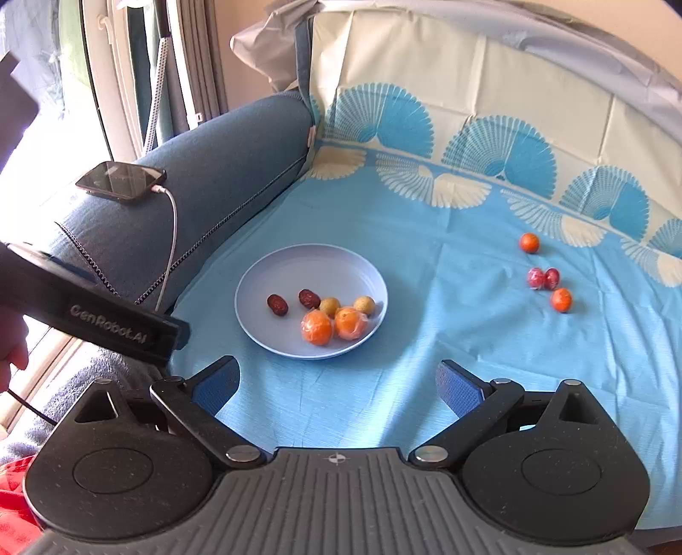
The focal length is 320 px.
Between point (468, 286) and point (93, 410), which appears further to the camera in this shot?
point (468, 286)

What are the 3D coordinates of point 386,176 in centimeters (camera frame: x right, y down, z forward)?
(10.7, -24.5, 67.7)

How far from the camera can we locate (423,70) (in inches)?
22.19

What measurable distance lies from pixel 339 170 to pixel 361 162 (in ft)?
0.194

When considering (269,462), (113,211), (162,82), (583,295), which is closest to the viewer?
(269,462)

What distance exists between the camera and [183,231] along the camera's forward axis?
421 mm

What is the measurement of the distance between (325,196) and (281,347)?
0.358 m

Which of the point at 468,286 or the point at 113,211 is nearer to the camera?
the point at 113,211

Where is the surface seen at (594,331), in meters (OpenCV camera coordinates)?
(0.401, 0.071, 0.377)

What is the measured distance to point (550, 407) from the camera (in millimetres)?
68

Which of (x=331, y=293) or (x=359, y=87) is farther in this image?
(x=359, y=87)

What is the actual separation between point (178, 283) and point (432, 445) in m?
0.442

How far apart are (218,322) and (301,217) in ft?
0.844

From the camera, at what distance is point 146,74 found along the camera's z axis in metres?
0.682

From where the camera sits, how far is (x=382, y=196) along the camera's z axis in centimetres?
62.8

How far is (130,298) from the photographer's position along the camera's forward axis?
1.130ft

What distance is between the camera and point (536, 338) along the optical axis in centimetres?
38.0

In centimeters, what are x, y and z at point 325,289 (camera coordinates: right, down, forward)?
(-1.7, 0.5, 43.9)

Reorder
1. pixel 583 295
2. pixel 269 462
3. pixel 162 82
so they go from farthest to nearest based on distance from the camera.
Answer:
pixel 162 82 > pixel 583 295 > pixel 269 462

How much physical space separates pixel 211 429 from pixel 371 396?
0.958 feet

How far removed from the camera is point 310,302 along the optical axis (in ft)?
1.344

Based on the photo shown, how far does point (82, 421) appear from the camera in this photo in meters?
0.060

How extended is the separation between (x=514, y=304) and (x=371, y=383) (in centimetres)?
24.8
